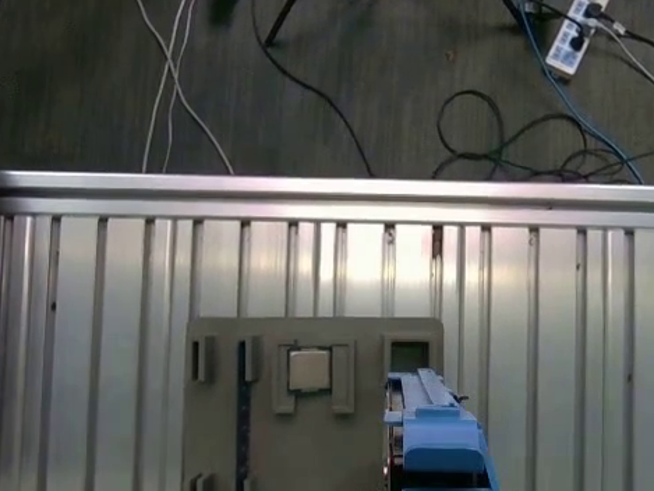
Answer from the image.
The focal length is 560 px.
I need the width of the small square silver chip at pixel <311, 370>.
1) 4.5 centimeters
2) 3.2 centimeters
2
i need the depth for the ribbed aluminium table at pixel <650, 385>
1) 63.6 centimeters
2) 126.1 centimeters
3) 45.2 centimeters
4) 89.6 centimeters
3
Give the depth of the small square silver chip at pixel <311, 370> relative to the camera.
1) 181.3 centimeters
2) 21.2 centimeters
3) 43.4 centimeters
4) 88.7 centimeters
3
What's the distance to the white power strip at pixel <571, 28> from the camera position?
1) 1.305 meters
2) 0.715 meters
1
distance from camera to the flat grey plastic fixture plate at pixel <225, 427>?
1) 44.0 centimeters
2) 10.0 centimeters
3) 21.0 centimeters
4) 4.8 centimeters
1
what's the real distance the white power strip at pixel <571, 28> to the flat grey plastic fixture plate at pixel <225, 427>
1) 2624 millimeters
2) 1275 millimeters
2
